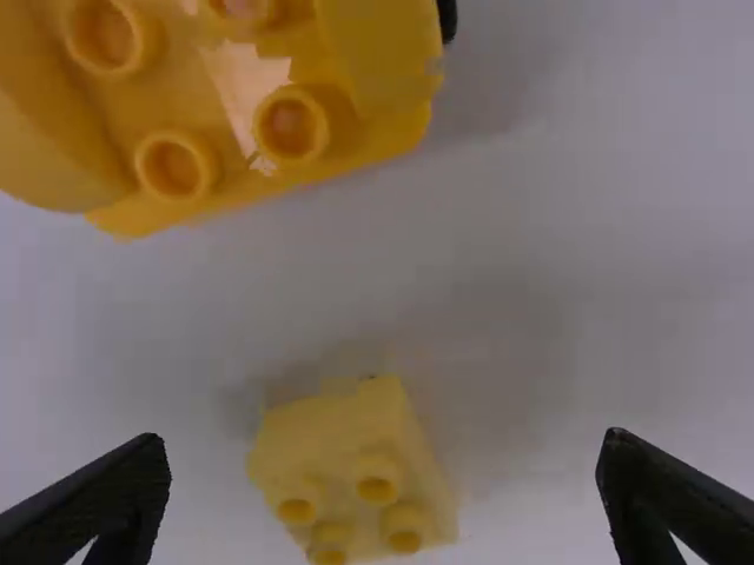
From this vantage point, how far off is the small yellow block at x=359, y=477? In meters, please. Reply in plain English.
About 0.090 metres from the camera.
How much lateral travel brings the tool tip in line with the small yellow block at x=359, y=477? In meters, please. Reply in plain English.
Best guess: 0.004 metres to the left.
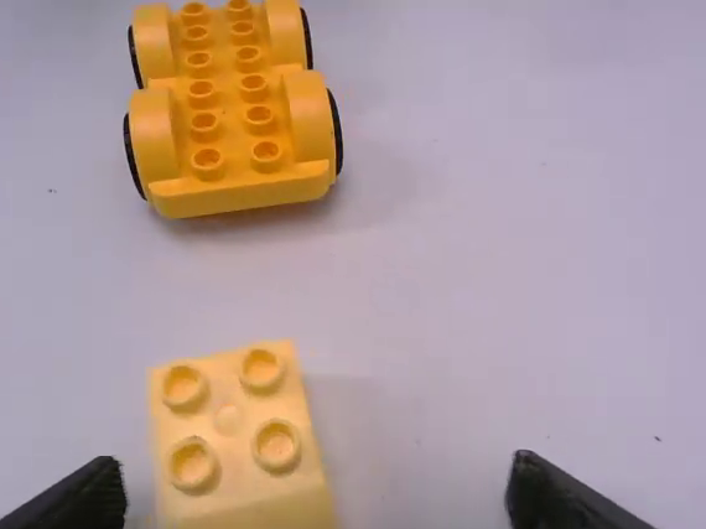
From this vantage point, how far off is the block? In meters, please. Reply in plain English.
About 0.090 metres from the camera.
How much lateral travel brings the tool tip in line with the block? In meters, please. Reply in plain English.
Best guess: 0.014 metres to the left.
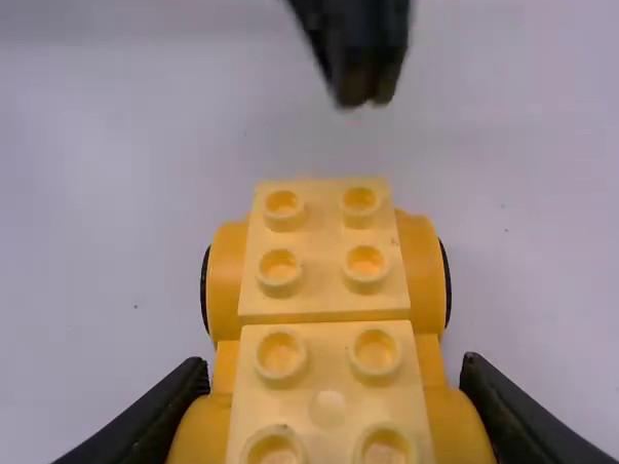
From this vantage point, how far off is the studded yellow car at x=318, y=258? In meters, please. Reply in plain English.
About 0.082 metres from the camera.
How much lateral travel brings the tool tip in line with the studded yellow car at x=318, y=258? In meters, please. Reply in plain English.
Best guess: 0.003 metres to the left.
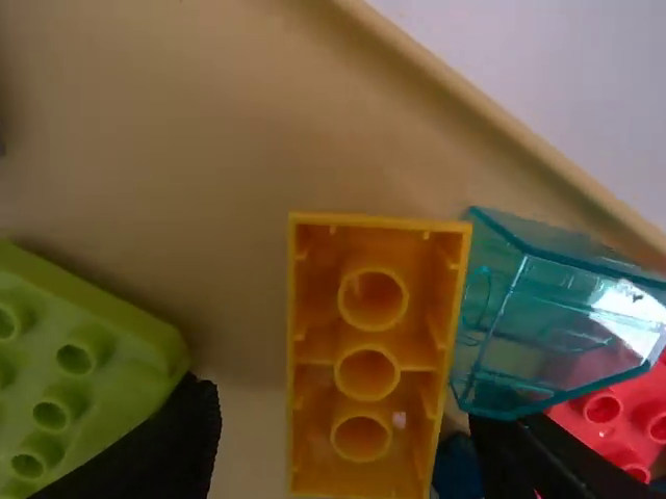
From this vantage point, how far off is the upturned orange-yellow plastic brick at x=367, y=320? In meters, please. Reply in plain English.
About 0.073 metres from the camera.
How much lateral travel brings the tool tip in line with the green studded block at x=114, y=322? In meters, please. Reply in plain English.
Best guess: 0.048 metres to the left.
